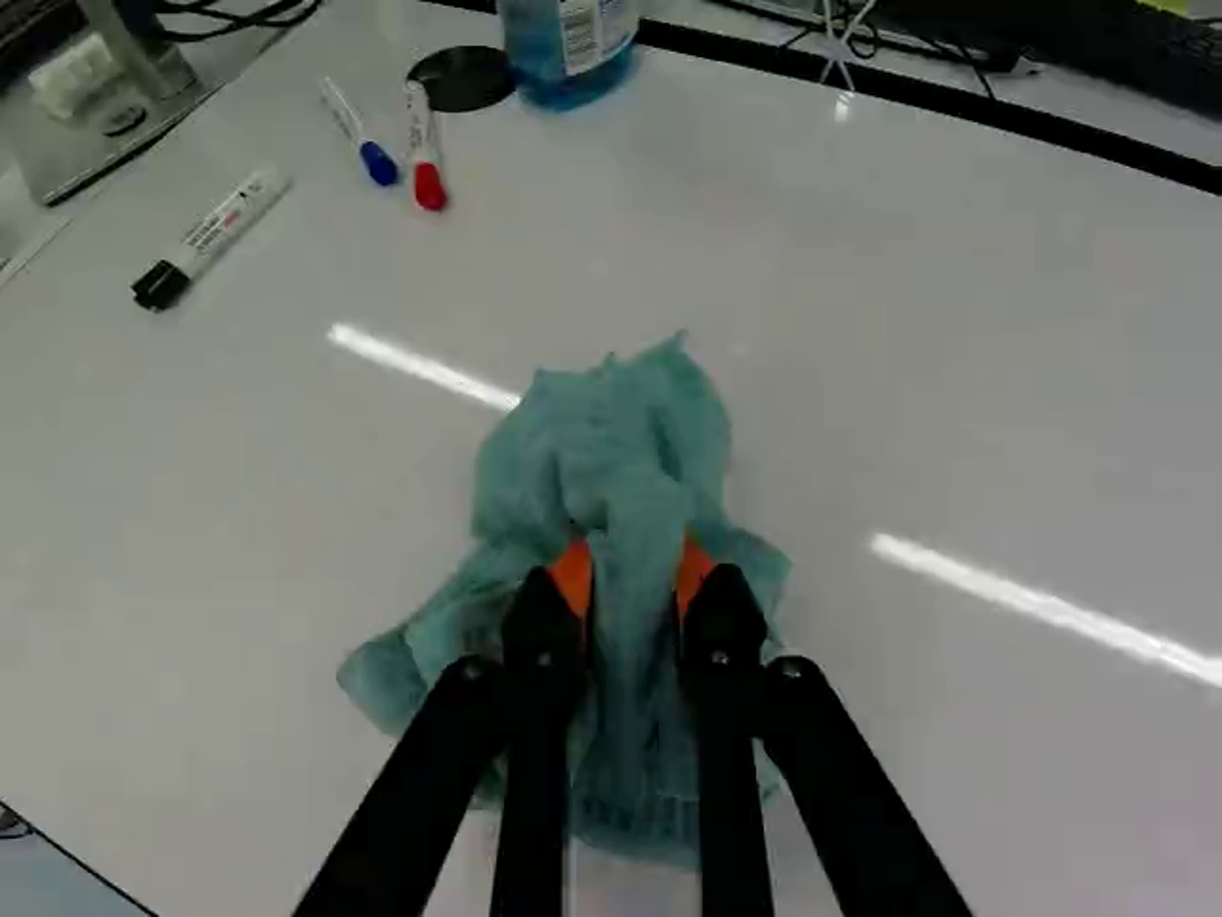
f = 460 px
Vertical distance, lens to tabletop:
21 centimeters
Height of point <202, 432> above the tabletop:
0 centimeters
